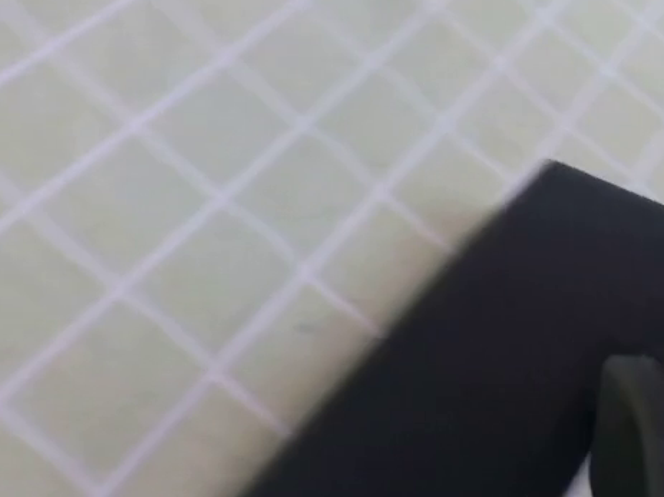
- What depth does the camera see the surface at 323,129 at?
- ~323 mm
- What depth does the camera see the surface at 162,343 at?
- ~260 mm
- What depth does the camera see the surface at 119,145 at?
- ~289 mm
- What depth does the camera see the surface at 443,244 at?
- ~318 mm
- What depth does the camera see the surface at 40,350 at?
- ~247 mm
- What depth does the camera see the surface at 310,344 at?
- ~278 mm
